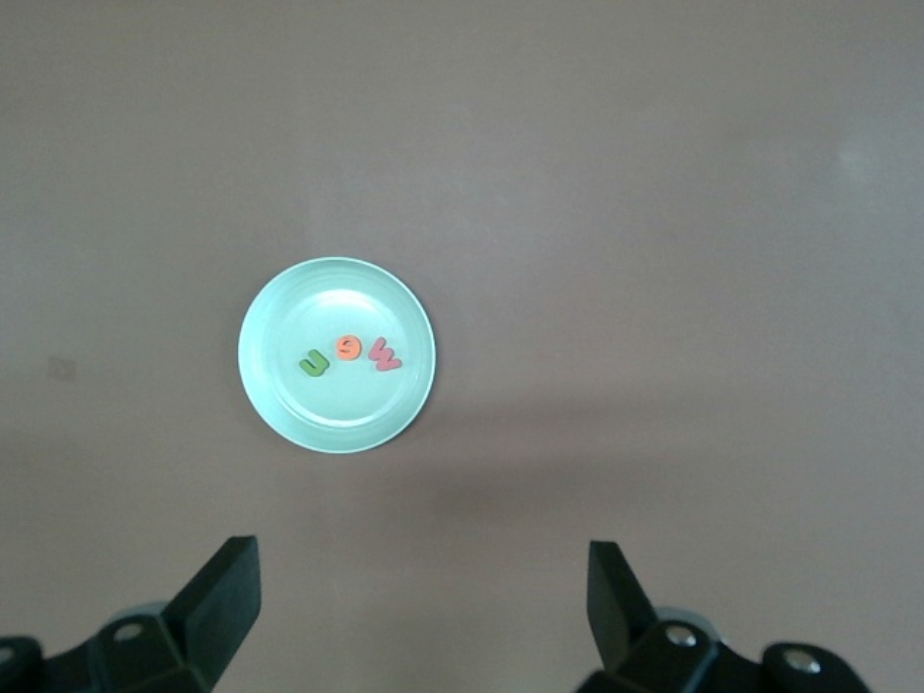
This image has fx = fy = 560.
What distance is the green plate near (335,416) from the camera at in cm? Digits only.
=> 58.6
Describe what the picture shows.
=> A round mint-green plate holding three small colored letter shapes, one green, one orange and one pinkish red, sits on a plain surface, with two black gripper fingers at the bottom edge.
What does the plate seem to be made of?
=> It seems to be made of smooth, slightly shiny plastic.
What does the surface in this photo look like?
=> It is a plain, smooth, greyish-brown surface with faint shadows and reflections.
